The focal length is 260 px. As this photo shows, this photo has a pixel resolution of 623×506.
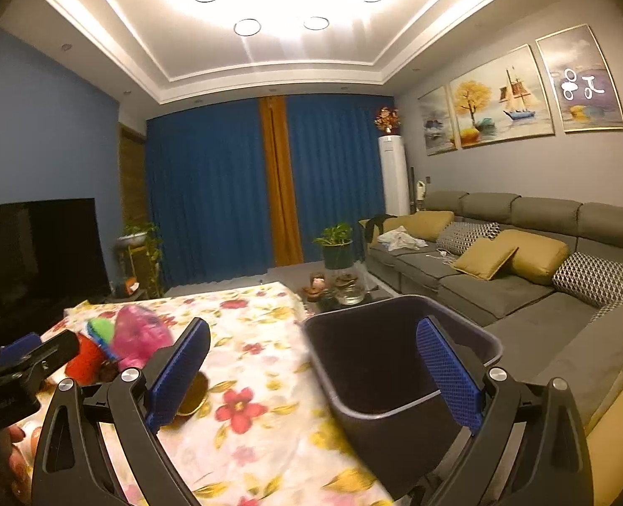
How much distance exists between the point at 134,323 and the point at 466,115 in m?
2.916

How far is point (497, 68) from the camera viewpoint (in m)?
1.373

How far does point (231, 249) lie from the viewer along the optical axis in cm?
327.2

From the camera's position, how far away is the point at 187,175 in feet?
9.864

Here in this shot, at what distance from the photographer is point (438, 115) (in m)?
2.442

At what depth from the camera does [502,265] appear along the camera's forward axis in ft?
4.449

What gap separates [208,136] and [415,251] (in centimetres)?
286.0

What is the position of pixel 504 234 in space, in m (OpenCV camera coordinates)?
(1.388, -0.128, 1.484)

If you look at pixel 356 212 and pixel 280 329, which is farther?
pixel 356 212

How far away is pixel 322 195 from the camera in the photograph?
11.052ft

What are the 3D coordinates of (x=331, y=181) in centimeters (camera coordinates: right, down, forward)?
(26.1, -94.8, 335.5)

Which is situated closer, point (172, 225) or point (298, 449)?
point (298, 449)

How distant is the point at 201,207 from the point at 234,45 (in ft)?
6.679

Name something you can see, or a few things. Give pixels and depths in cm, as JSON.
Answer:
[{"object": "dark grey trash bin", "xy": [381, 354], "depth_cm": 43.3}, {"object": "grey sofa", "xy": [502, 278], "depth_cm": 129.6}]

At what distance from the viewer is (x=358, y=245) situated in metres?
3.523

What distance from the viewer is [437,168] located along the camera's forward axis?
274.3 centimetres

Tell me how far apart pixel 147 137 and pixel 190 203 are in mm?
1205

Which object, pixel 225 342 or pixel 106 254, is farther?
pixel 106 254
